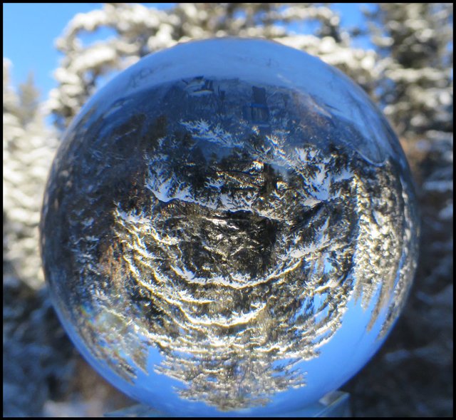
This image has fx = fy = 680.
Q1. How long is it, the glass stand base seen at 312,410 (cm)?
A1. 5.3 cm.

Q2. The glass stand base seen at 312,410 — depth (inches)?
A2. 5.7 in.

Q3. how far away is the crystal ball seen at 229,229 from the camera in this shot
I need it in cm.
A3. 13.6 cm.

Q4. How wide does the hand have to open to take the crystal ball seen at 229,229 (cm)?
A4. 7.8 cm.

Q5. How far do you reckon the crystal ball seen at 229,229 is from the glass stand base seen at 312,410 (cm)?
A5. 4.5 cm.

